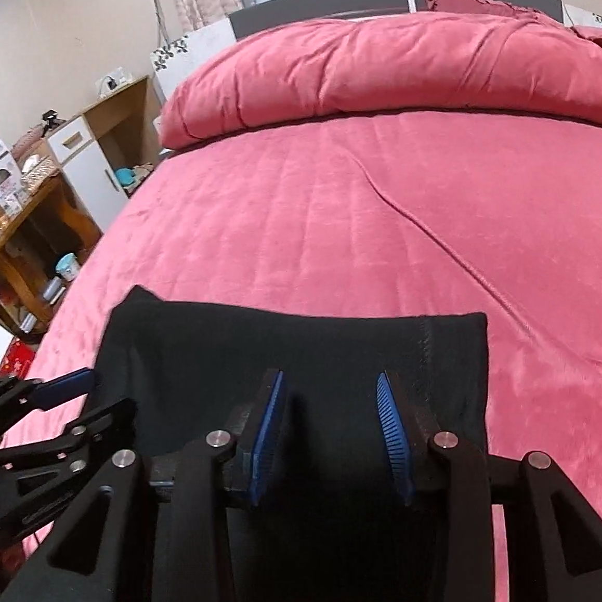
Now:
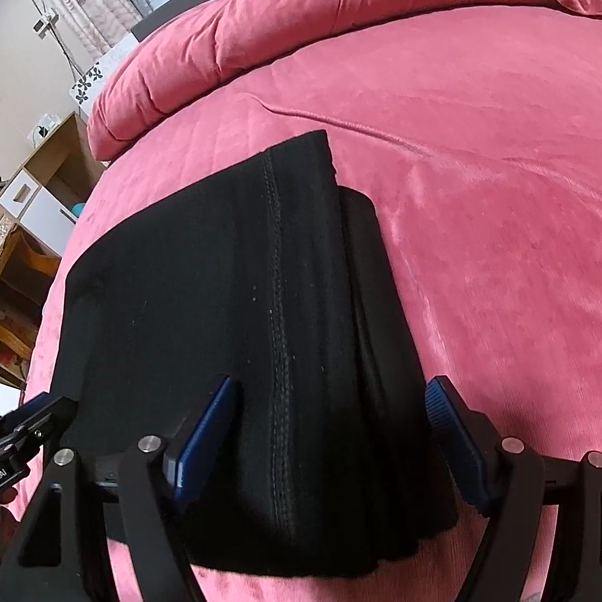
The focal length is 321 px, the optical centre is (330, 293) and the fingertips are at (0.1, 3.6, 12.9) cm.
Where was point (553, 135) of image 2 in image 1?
out of view
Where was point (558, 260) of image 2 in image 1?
[600, 472]
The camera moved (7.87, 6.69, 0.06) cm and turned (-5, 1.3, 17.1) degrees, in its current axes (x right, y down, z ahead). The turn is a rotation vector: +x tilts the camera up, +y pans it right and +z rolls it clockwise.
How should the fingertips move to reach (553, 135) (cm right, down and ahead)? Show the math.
In image 1: out of view, so can't triangulate
Depth ~ 17.6 cm
Right of the camera ~ 17.0 cm
Down from the camera ~ -12.0 cm
Offset = (right, down, depth) - fingertips = (17.0, -12.0, 17.6) - (0.1, 3.6, 12.9) = (16.9, -15.6, 4.7) cm
Between the fingers? no
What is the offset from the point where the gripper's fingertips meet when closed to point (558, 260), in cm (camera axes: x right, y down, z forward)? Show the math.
In image 1: (600, 472)
Lens distortion: too large to triangulate
Depth ~ 13.8 cm
Right of the camera ~ 12.1 cm
Down from the camera ~ -1.7 cm
Offset = (right, down, depth) - fingertips = (12.1, -1.7, 13.8) - (0.1, 3.6, 12.9) = (12.0, -5.3, 0.9) cm
Between the fingers? no
